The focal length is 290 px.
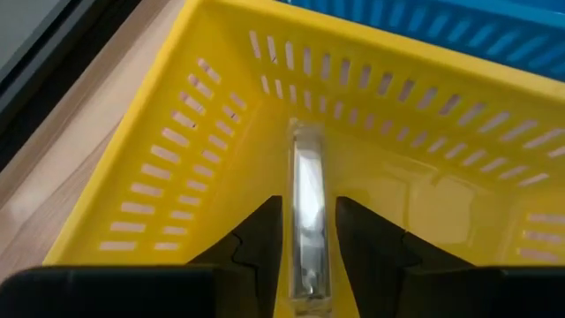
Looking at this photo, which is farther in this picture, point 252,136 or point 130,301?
point 252,136

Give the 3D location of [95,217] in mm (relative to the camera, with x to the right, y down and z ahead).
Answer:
(-59, 18, 89)

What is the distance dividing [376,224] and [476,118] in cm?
4.8

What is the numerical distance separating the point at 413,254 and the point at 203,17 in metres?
0.097

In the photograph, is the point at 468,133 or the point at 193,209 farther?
the point at 193,209

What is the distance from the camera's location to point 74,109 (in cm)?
15.7

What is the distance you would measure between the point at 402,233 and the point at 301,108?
7.6 centimetres

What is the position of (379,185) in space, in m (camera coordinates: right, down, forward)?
(0.041, 0.010, 0.124)

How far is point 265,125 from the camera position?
137 mm

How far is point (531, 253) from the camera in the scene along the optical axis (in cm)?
11.1

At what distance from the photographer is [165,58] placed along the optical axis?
0.092 meters

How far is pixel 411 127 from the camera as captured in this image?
0.355 ft

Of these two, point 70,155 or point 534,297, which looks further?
point 70,155

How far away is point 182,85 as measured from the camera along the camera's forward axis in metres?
0.101

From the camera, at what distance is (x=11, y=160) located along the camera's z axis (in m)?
0.156

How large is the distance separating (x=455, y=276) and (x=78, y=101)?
18.9 cm

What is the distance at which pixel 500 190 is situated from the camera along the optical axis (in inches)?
4.57

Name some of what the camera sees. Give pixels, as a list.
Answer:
- thin clear-wrapped pack (307, 212)
